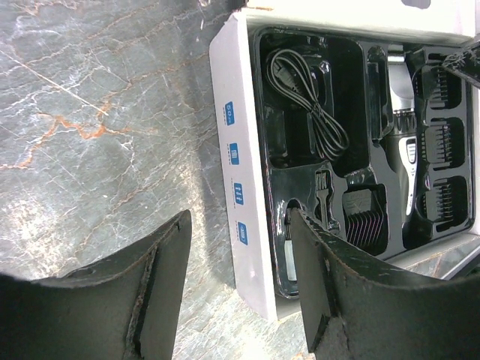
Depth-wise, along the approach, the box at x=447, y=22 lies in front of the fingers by 20.4 centimeters.
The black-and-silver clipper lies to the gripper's right.
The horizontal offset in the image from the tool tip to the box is 19.1 centimeters right.
